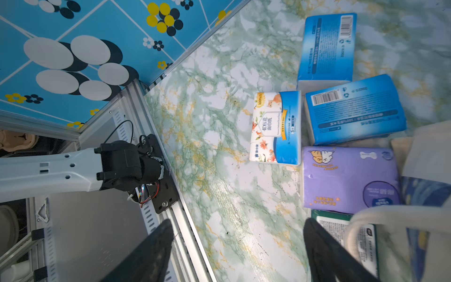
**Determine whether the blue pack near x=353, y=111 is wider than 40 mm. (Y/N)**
Y.

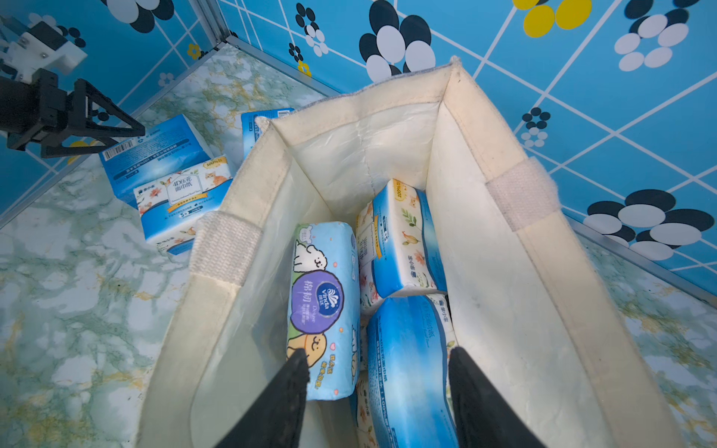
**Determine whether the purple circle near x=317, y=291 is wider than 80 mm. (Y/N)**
N.

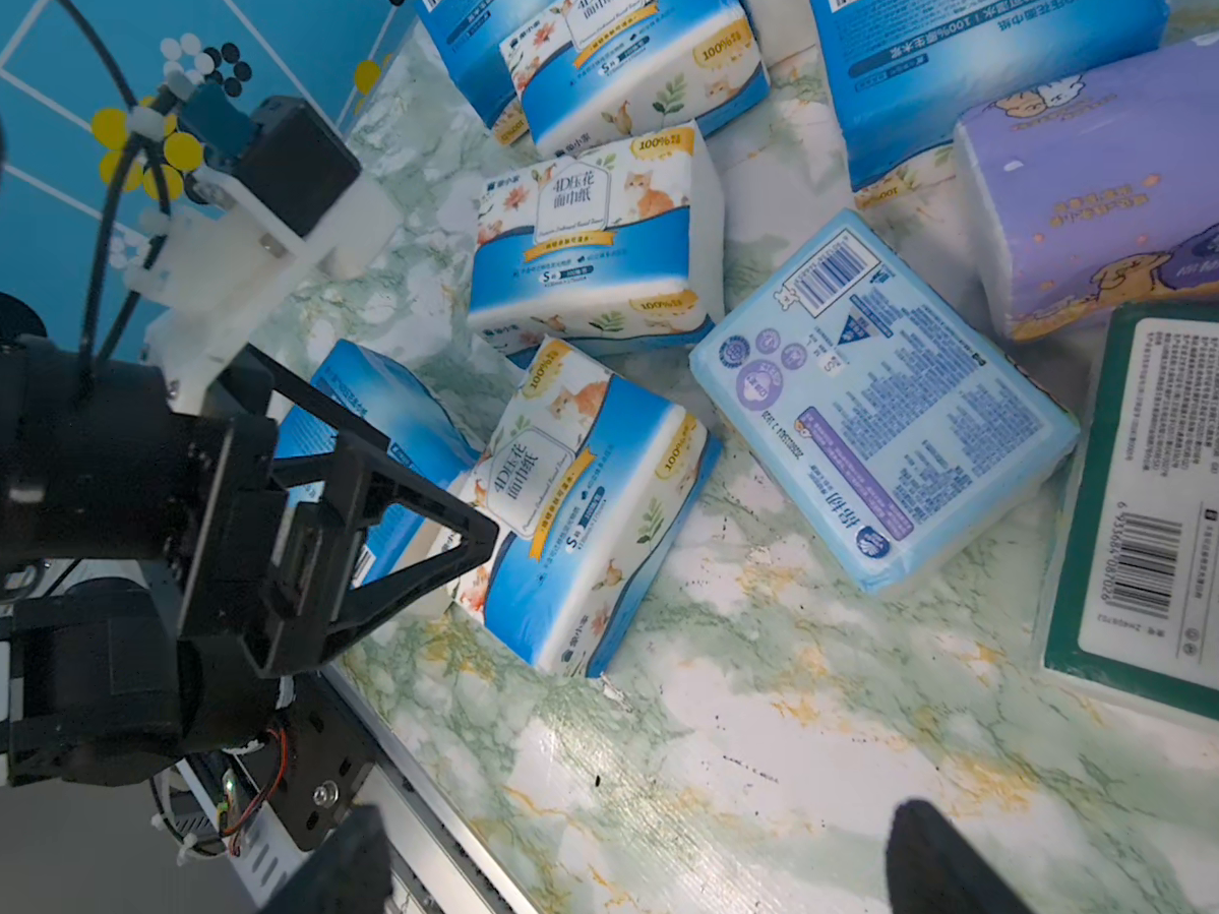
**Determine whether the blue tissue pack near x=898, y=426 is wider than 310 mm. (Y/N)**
N.

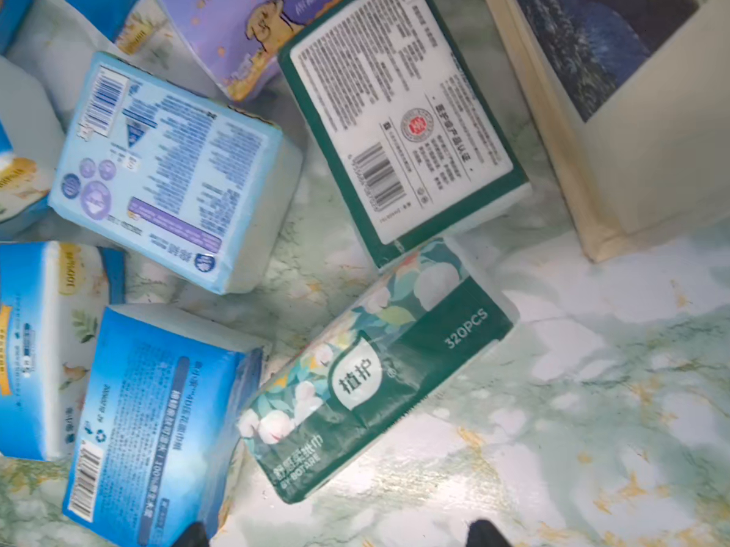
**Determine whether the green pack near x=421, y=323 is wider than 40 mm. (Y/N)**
Y.

